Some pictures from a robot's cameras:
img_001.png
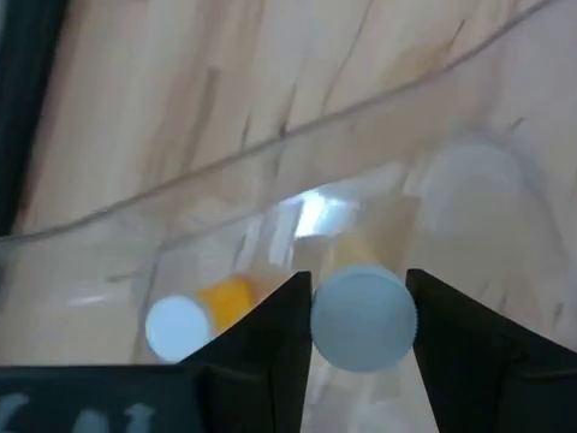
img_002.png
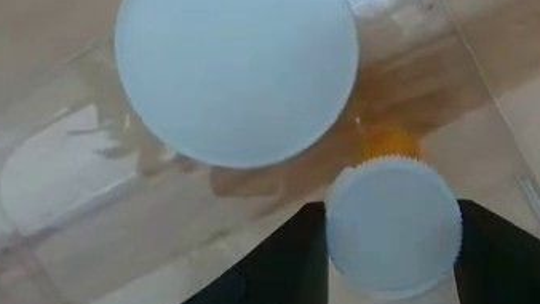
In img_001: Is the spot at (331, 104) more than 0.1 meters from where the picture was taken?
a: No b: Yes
b
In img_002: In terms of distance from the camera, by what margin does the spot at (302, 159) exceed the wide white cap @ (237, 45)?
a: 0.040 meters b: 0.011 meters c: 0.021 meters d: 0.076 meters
d
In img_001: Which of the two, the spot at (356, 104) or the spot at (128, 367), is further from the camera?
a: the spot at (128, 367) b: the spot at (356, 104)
b
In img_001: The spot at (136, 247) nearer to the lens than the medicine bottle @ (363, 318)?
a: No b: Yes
a
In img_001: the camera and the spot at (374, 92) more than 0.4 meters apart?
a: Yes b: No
b
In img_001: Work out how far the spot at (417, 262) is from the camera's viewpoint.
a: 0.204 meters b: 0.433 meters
a
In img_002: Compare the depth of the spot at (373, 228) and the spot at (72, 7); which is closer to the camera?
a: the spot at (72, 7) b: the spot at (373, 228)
b
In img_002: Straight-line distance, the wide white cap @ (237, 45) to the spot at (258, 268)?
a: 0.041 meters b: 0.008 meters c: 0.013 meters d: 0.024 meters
a
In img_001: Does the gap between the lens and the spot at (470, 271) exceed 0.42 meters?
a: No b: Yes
a
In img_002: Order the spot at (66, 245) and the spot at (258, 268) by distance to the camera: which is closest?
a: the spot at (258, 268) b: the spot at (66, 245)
a
